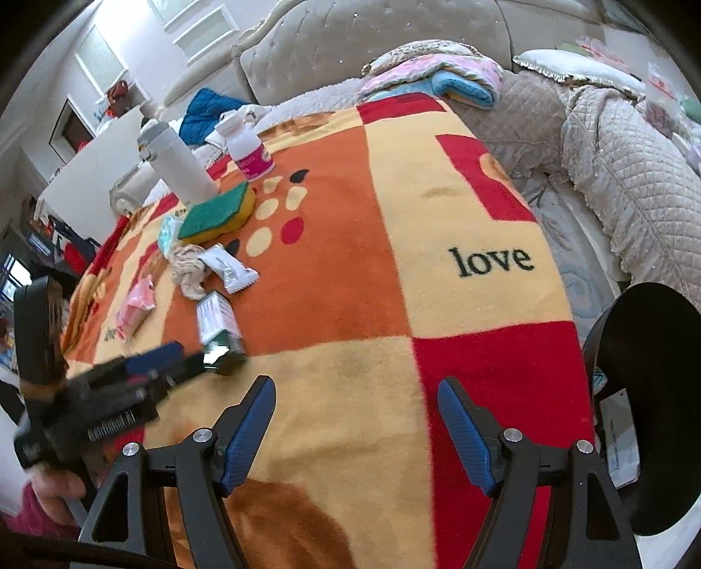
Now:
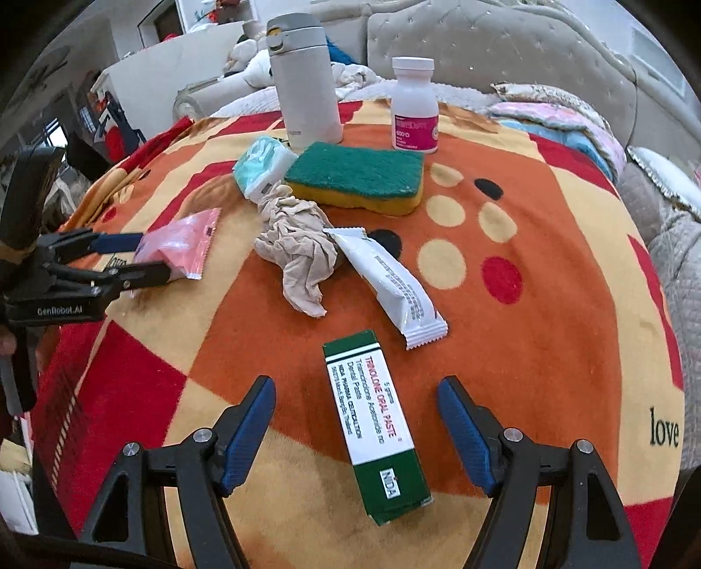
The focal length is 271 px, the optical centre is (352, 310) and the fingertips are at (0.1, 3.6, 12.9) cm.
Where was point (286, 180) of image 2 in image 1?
[179, 239]
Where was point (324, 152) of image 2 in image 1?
[196, 211]
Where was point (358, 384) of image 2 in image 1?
[206, 313]
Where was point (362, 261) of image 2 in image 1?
[210, 263]
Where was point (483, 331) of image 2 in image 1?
[276, 265]
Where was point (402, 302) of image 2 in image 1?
[224, 273]
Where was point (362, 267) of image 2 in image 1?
[211, 265]
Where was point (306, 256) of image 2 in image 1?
[188, 272]
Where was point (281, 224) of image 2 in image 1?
[176, 263]
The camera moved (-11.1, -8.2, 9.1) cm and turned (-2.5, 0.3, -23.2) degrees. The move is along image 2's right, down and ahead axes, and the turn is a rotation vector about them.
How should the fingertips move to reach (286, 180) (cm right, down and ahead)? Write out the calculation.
Same point in image 1: (179, 239)
Lens distortion: too large to triangulate
Depth ≈ 17.4 cm
Right of the camera ≈ -4.7 cm
Down from the camera ≈ -9.4 cm
From the fingertips = (right, down, depth) − fingertips = (-4.7, -9.4, 17.4) − (0.1, 3.6, 12.9) = (-4.8, -13.0, 4.5) cm
Between the fingers? no
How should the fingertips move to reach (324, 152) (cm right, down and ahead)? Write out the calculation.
Same point in image 1: (196, 211)
Lens distortion: too large to triangulate
Depth ≈ 19.0 cm
Right of the camera ≈ -2.3 cm
Down from the camera ≈ -12.8 cm
From the fingertips = (right, down, depth) − fingertips = (-2.3, -12.8, 19.0) − (0.1, 3.6, 12.9) = (-2.4, -16.4, 6.1) cm
Between the fingers? no
